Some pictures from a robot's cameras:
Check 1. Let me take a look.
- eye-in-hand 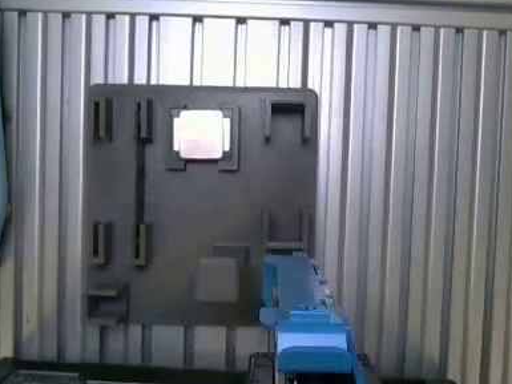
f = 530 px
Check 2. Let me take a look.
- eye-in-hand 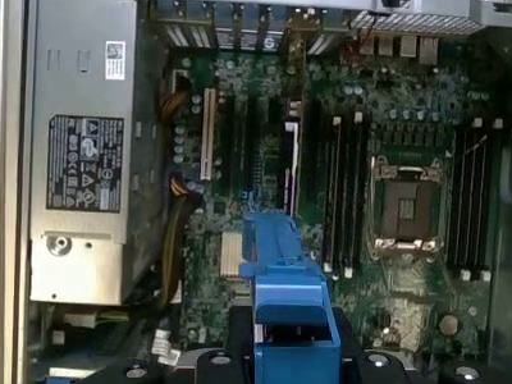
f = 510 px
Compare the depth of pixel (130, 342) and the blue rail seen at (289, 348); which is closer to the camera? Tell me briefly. Going with the blue rail seen at (289, 348).
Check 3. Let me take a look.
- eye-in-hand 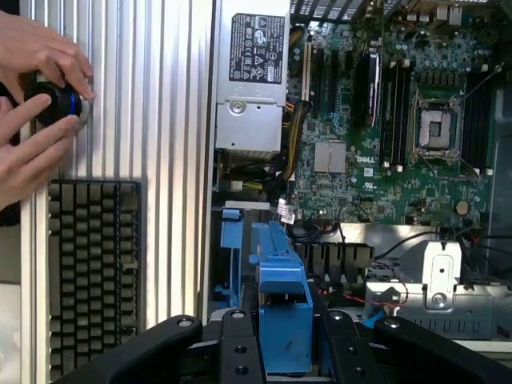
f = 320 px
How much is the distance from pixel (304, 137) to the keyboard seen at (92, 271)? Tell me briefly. About 356 mm.
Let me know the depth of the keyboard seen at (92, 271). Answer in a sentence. It's about 442 mm away.
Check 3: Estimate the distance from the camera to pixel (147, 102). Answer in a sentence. Pixel (147, 102) sits about 466 mm away.
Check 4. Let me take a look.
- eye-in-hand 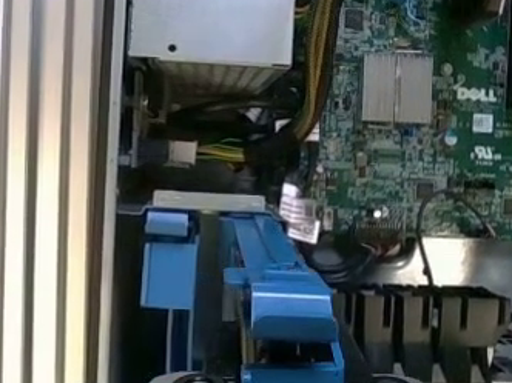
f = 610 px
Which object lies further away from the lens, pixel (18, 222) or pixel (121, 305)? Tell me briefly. Pixel (18, 222).
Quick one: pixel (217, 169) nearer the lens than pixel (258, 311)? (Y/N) N
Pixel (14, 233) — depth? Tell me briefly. 393 mm.
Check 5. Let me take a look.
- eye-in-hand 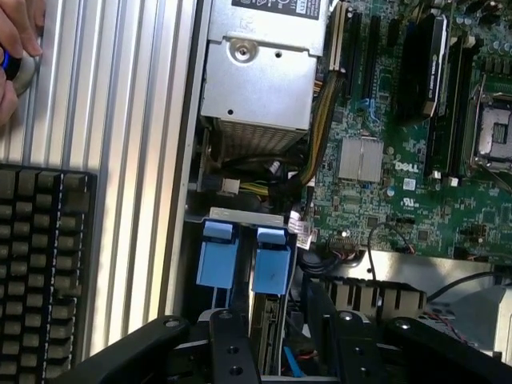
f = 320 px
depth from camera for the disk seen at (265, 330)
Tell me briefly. Close to 196 mm.
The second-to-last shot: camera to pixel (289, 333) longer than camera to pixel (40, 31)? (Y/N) N
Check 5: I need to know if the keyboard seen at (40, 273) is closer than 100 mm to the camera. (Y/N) N
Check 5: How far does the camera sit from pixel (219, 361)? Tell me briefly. About 81 mm from the camera.
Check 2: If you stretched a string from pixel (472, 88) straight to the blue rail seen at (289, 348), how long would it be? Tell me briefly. Best guess: 446 mm.
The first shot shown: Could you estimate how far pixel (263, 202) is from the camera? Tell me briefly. 472 mm, roughly.
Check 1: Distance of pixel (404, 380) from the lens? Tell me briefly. Roughly 465 mm.
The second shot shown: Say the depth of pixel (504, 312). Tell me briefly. 484 mm or so.
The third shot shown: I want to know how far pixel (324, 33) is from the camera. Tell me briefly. Maybe 448 mm.
